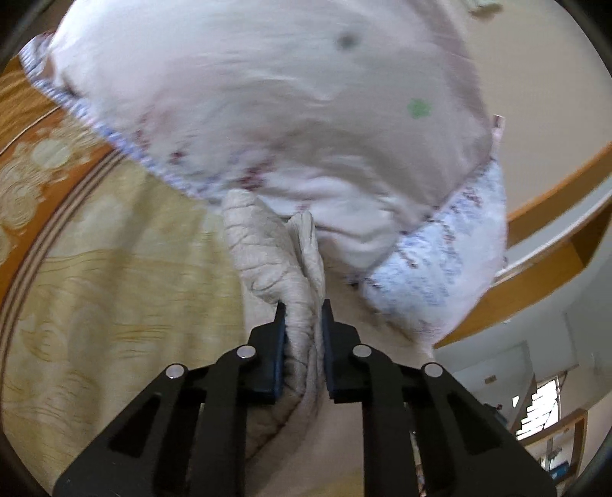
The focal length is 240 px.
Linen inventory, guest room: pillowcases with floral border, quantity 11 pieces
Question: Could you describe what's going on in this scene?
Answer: A black two-fingered gripper is pinching a folded, light-coloured cloth above a bed with a yellowish patterned cover. Pale pillows with floral trim lie just beyond it, and a room with white walls and a bright window curves away on the right.

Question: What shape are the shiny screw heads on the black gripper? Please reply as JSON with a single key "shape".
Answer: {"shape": "round"}

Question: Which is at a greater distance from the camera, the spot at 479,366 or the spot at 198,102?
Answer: The spot at 479,366.

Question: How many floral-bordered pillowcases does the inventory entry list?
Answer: The entry lists 11 pieces.

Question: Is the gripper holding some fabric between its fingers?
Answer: Yes, a bunched piece of pale fabric is pinched between the fingers.

